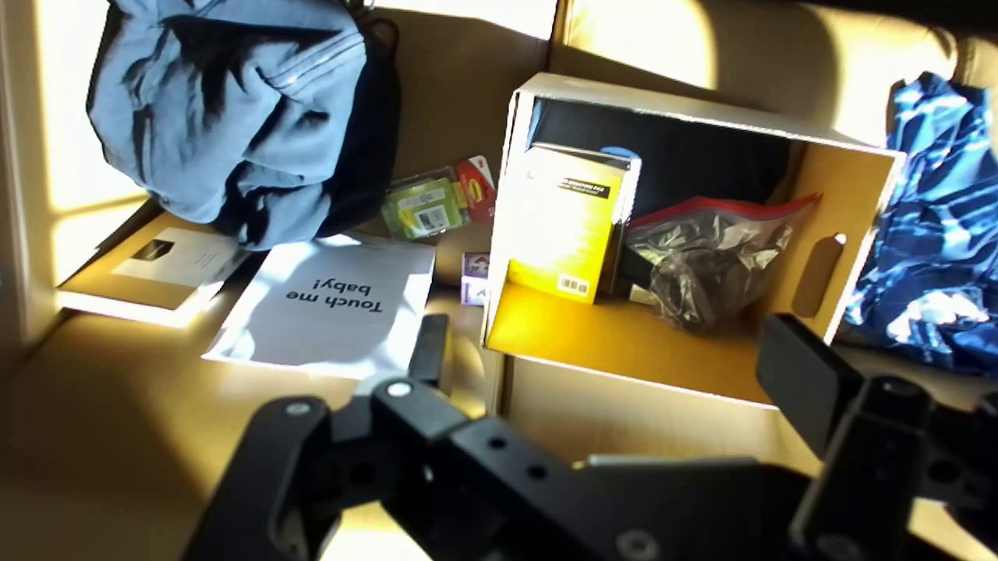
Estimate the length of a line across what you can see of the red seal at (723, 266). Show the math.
True size ≈ 17.5 cm
Edges: (721, 199), (725, 319)
Size in the image = √((725 − 721)² + (319 − 199)²) = 120 px
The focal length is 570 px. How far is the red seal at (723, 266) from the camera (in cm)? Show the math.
Depth = focal length × true size ÷ size in the image = 570 × 17.5 ÷ 120 = 83.1 cm
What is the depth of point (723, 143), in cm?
79.1
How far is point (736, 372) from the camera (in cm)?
75.7
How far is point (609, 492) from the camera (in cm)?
8.2
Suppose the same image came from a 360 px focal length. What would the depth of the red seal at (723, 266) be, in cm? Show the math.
Depth = focal length × true size ÷ size in the image = 360 × 17.5 ÷ 120 = 52.5 cm
